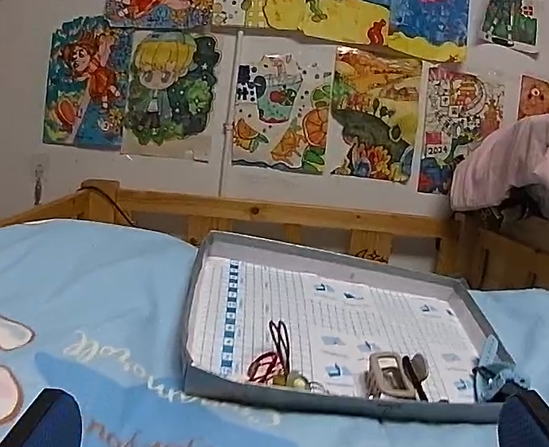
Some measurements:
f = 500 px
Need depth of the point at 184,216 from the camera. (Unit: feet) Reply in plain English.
It's about 4.5 ft away.
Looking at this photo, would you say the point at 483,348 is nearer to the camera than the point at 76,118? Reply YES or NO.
YES.
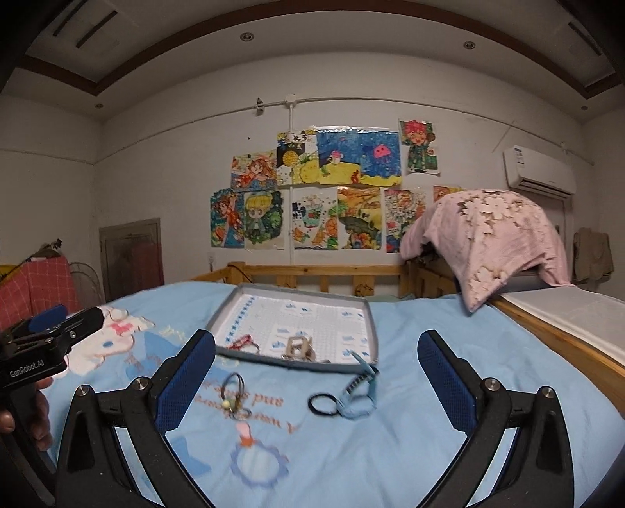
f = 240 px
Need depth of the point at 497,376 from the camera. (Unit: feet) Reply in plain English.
It's about 0.9 ft away.
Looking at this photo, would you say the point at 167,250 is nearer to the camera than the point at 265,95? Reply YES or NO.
NO.
